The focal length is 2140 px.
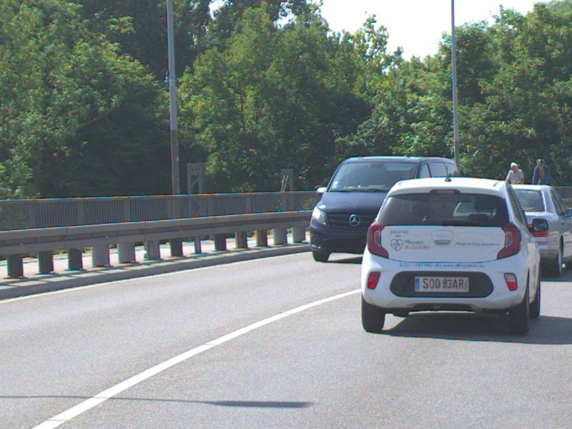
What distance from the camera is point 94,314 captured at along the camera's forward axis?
22.2 meters

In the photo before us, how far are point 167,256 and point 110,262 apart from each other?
93.7 inches

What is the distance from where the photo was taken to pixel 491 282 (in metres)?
19.5

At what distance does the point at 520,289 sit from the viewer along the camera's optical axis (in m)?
19.2

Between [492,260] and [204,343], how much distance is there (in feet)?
9.25

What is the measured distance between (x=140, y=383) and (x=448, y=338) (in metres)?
5.17

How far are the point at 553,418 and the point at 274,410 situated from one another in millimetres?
1769

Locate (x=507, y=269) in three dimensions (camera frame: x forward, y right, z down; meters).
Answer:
(19.51, 2.02, 0.50)

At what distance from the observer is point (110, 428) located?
12615 millimetres

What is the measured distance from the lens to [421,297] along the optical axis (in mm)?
19583

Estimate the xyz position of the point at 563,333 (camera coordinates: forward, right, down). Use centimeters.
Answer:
(2023, 263, 112)

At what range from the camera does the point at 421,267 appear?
19.6 meters

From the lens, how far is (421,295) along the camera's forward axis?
19.6 metres

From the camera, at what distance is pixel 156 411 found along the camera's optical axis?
13370 millimetres

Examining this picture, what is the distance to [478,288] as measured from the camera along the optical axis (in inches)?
771

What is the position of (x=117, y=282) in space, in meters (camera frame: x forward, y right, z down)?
(29.01, -2.28, 0.91)

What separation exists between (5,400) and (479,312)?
6.59 meters

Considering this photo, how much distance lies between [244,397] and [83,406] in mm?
1229
